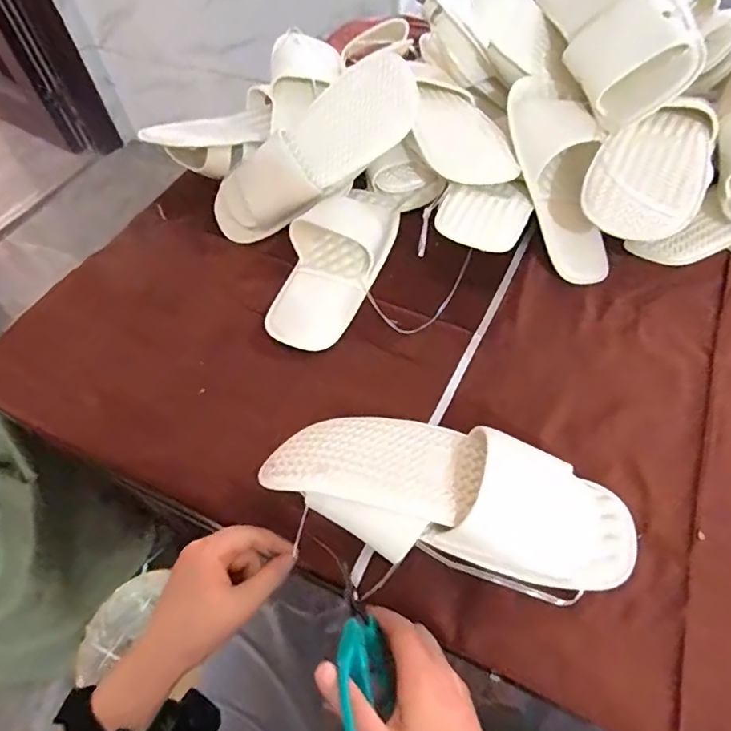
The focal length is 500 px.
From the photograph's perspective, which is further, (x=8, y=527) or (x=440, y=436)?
(x=8, y=527)

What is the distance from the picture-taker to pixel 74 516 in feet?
2.366

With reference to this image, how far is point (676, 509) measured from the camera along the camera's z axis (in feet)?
1.387

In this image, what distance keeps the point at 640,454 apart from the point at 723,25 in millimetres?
547

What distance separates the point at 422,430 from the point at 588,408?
17.2cm

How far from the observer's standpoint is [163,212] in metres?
0.687

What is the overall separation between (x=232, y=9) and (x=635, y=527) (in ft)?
5.713

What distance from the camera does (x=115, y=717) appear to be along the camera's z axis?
0.318 m

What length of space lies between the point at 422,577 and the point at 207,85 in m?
1.850

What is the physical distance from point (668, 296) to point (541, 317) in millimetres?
147

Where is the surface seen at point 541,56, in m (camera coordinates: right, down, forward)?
(0.229, -0.402, 0.646)

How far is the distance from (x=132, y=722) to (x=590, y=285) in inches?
22.78

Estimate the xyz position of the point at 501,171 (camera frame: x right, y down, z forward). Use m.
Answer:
(0.161, -0.230, 0.588)

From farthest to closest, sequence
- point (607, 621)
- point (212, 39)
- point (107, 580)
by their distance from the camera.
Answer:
point (212, 39), point (107, 580), point (607, 621)

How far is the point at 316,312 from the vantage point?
0.554 metres

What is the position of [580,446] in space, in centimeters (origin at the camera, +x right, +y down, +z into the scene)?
(20.0, 7.5, 46.1)

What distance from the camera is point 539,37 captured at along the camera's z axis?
0.642 m

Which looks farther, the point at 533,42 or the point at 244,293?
the point at 533,42

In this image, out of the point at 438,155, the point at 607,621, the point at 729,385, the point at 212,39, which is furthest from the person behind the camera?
the point at 212,39

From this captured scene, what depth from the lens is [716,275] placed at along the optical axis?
56.8 centimetres

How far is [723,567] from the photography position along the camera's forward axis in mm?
394

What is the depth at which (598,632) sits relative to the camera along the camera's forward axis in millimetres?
372

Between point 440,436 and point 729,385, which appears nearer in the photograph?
point 440,436
